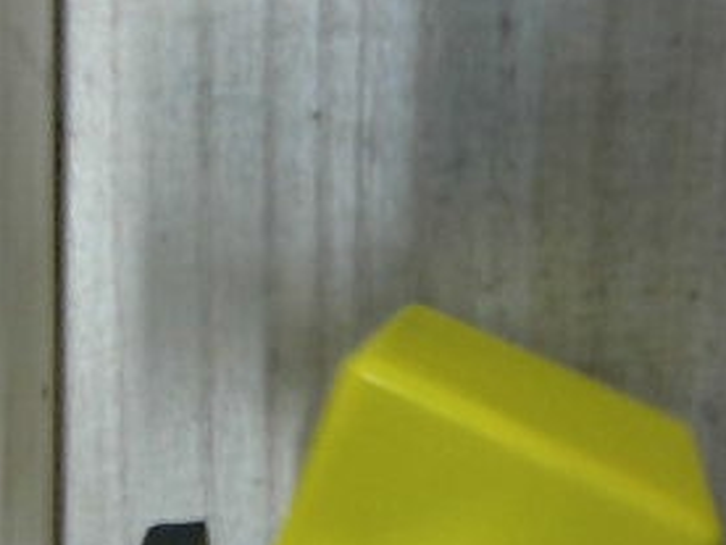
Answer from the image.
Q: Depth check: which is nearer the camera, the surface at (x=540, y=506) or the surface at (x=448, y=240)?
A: surface at (x=540, y=506)
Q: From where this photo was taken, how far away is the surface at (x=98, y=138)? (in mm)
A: 198
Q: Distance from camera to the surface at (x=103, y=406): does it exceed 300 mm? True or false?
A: false
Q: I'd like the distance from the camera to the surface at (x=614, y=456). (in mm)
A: 164
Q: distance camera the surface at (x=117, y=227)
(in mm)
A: 201
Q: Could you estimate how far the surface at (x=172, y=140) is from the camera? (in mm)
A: 197
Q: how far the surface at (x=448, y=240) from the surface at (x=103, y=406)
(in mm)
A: 63
